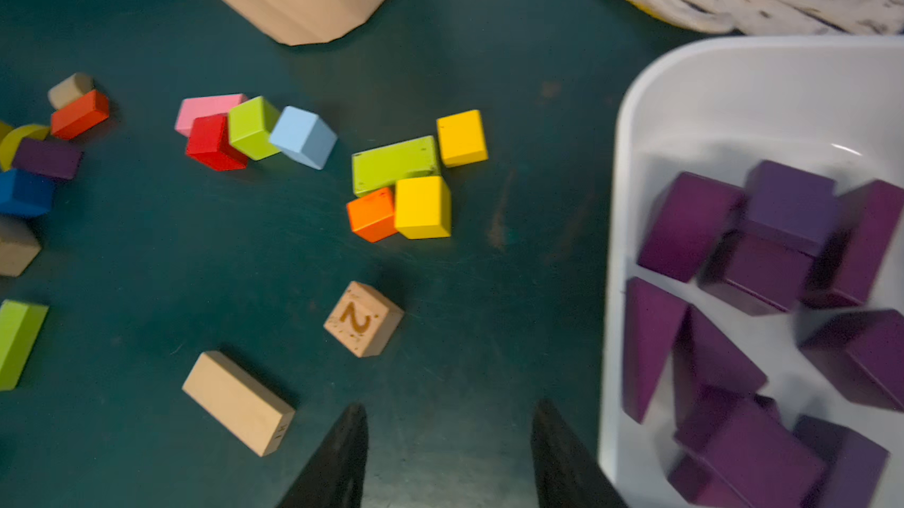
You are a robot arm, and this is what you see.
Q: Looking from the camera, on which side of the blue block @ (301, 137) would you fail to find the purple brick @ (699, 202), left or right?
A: Left.
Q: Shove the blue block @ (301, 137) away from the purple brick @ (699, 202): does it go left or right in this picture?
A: Left.
